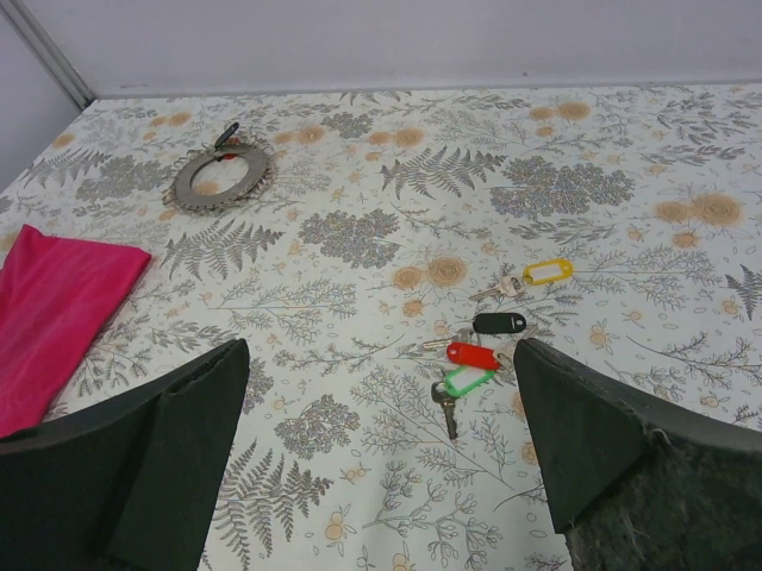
**Should you shift left or right to be lined up with the small black-headed key at (491, 324)?**
right

**Tell me whether the jaws would still fall short of the small black-headed key at (491, 324) once pushed 9 centimetres along their axis. Answer yes or no.**
yes

